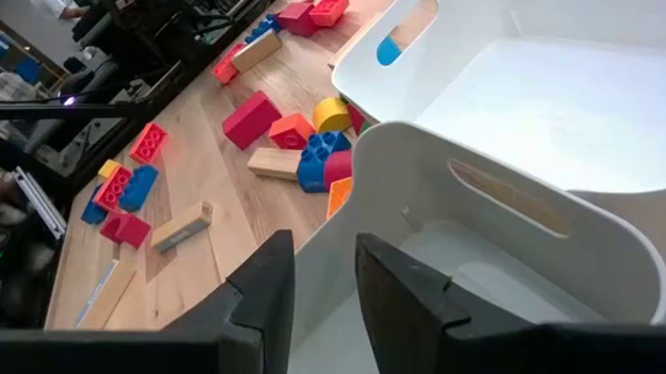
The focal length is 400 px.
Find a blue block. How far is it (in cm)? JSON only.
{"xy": [143, 177], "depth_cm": 53.3}
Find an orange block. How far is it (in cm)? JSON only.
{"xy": [291, 132], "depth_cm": 36.4}
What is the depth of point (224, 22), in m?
0.700
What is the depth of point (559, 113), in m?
0.227
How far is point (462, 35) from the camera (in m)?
0.282
